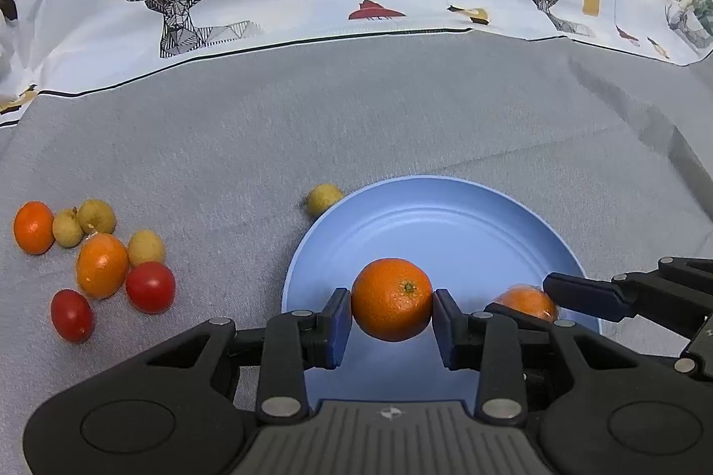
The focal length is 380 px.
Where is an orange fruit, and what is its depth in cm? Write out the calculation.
Pixel: (391, 294)
Endpoints: (391, 258), (391, 341)
Size in the image = 341 − 258 = 83 px
Physical size ≈ 3.5 cm
Depth = focal length × physical size ÷ size in the image = 380 × 3.5 ÷ 83 = 16.0 cm
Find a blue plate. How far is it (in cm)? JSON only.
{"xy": [478, 244], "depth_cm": 26.4}
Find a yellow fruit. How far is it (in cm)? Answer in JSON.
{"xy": [147, 246], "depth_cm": 19.7}
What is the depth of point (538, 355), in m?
0.09
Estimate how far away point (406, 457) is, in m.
0.05
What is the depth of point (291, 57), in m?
0.36
